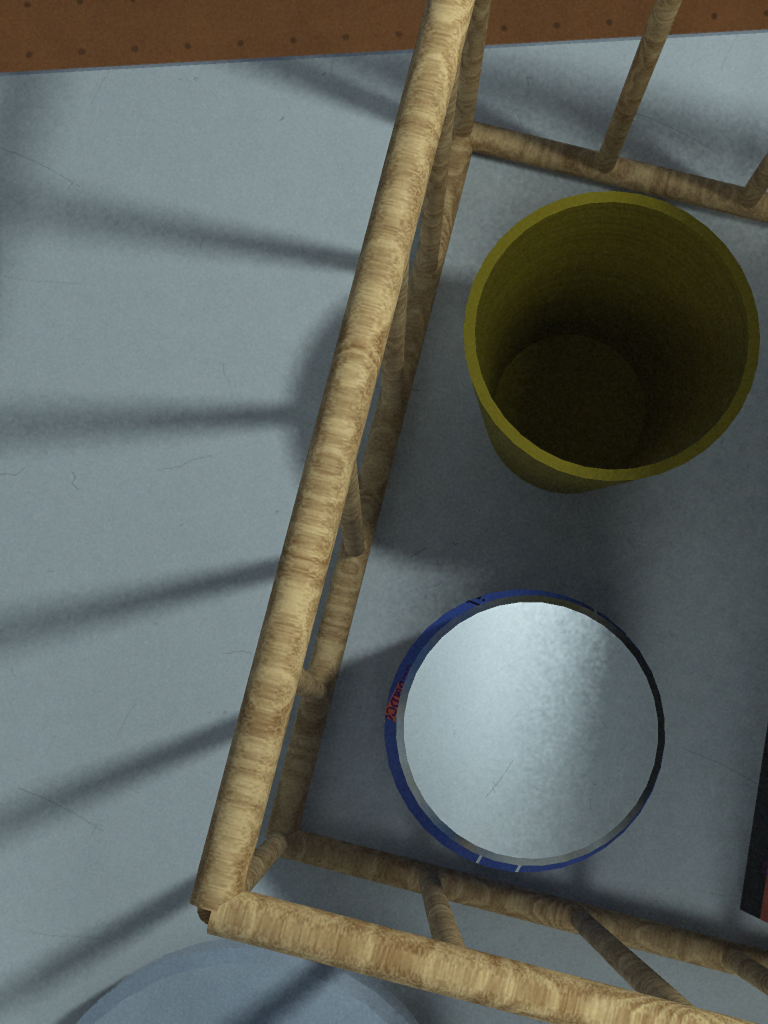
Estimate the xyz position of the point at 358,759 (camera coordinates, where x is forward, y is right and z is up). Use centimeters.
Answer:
(53.8, -0.8, -7.8)

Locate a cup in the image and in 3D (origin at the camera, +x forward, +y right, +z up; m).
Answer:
[608, 341], at (0.548, 0.072, 0.055)

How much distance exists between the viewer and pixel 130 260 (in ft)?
1.834

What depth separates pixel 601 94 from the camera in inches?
22.30

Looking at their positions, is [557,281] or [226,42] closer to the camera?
[557,281]

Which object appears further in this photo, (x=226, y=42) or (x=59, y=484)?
(x=226, y=42)

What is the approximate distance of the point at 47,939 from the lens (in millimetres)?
531

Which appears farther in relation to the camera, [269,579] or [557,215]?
[269,579]

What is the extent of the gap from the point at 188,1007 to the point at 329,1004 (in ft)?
0.135

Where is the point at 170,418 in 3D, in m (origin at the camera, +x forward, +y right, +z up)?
(0.552, -0.069, 0.030)

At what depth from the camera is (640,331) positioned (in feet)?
1.723

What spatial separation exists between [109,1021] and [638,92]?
308mm

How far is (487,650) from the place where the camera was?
448 mm

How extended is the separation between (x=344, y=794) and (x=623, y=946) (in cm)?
13.1

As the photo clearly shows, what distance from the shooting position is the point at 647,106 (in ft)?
1.857

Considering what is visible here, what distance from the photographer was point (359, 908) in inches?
20.95

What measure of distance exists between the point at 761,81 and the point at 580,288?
0.379 ft

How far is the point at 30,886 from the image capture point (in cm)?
53.3
